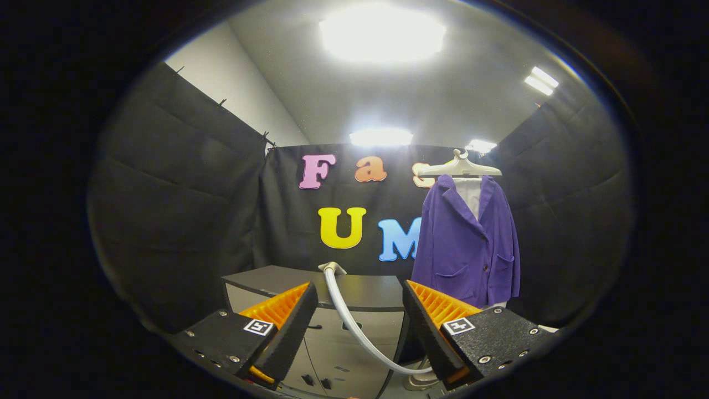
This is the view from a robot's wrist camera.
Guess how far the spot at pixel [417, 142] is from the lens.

3.31 m

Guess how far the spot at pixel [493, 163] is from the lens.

1.15 m

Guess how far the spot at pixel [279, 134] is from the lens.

1.95 m

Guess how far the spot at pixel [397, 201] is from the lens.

1.20 m

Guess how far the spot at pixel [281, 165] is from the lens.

1.24 m

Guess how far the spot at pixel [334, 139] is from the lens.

3.29 m

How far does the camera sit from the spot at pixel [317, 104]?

2.13 m

